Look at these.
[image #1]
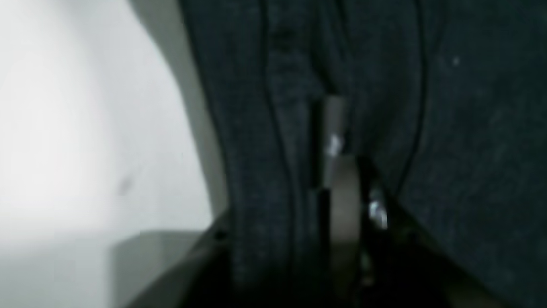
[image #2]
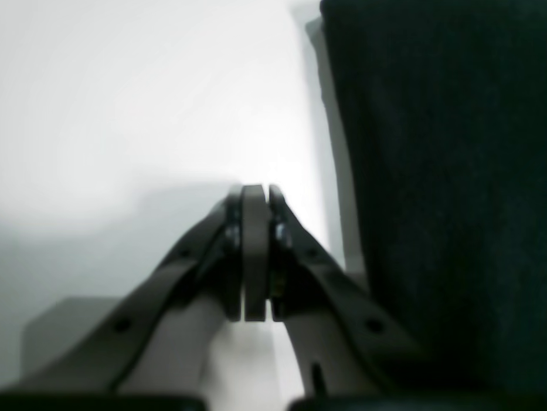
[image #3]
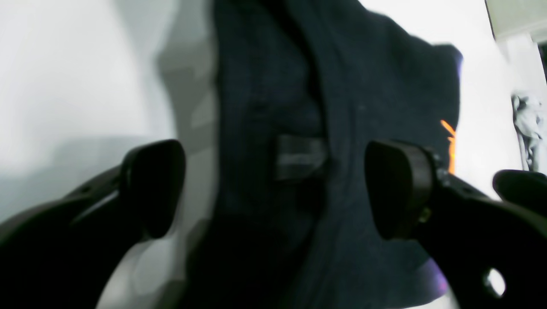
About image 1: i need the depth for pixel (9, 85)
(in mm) 119
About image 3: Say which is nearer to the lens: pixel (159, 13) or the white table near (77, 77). white table near (77, 77)
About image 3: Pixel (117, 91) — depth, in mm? 110
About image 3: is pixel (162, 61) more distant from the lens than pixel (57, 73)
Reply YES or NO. YES
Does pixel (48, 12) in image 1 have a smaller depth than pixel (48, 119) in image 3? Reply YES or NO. NO
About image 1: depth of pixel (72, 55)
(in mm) 119
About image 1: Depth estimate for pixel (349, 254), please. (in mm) 89
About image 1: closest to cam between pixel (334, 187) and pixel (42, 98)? pixel (334, 187)
